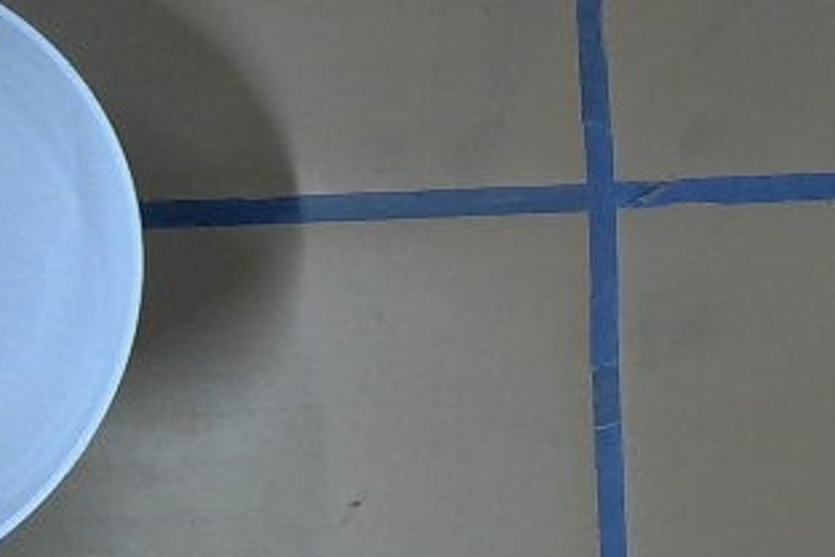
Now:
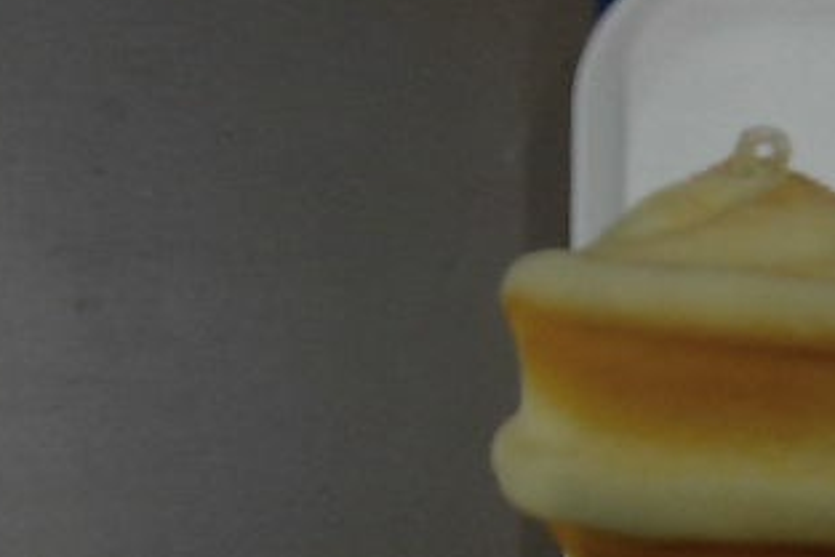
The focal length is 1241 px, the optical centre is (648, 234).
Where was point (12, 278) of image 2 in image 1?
out of view
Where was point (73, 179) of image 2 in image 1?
out of view
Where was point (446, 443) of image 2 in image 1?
out of view
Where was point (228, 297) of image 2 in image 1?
out of view
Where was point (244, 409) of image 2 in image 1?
out of view
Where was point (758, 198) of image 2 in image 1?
out of view
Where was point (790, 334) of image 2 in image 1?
out of view
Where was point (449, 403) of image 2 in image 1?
out of view
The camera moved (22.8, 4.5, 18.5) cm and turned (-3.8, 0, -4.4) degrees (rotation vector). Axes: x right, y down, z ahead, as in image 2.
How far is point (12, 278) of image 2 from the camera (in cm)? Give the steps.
Match in image 1: out of view, so can't triangulate
Depth ≈ 28.0 cm
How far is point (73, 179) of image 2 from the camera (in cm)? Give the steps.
Match in image 1: out of view, so can't triangulate
Depth ≈ 27.6 cm
